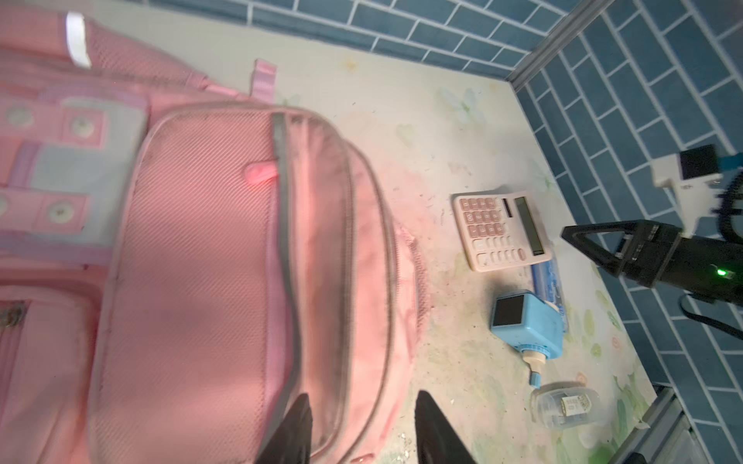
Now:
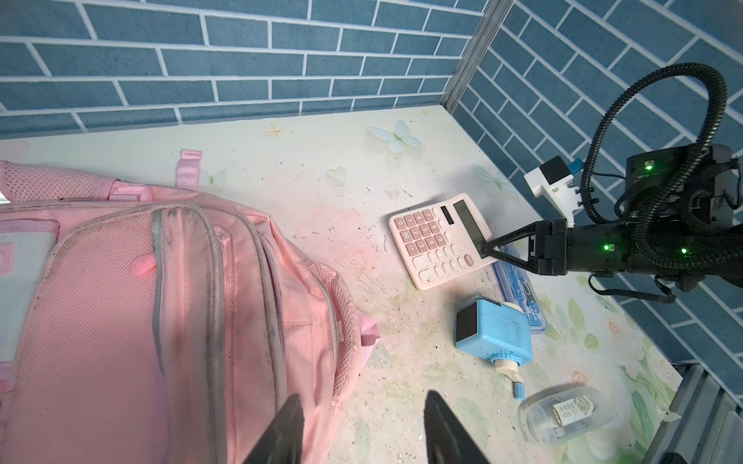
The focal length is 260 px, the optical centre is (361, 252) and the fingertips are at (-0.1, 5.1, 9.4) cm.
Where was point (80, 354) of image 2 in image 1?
[185, 257]
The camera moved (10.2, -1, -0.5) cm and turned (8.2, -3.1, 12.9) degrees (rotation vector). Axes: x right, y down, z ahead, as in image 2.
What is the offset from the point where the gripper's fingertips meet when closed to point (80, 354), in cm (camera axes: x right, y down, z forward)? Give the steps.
In image 1: (185, 257)
Lens distortion: small
Without the rotation = (185, 257) rotated by (-8.2, 3.1, -12.9) degrees = (210, 331)
Shift in x = 210 − 80 = 130 px
Pixels from centre = 210 − 361 = -151 px
Depth = (focal length × move right − pixels from centre × move ahead) ÷ shift = (260 × 10.2 − (-151) × (-0.5)) ÷ 130 = (2652 − 75.5) ÷ 130 = 2576.5 ÷ 130 = 19.8 cm
Right of the camera ≈ -21.5 cm
Down from the camera ≈ 7.2 cm
Offset = (right, down, depth) − fingertips = (-21.5, 7.2, 19.8) − (-0.1, 5.1, 9.4) = (-21.4, 2.1, 10.4) cm
Between the fingers? no
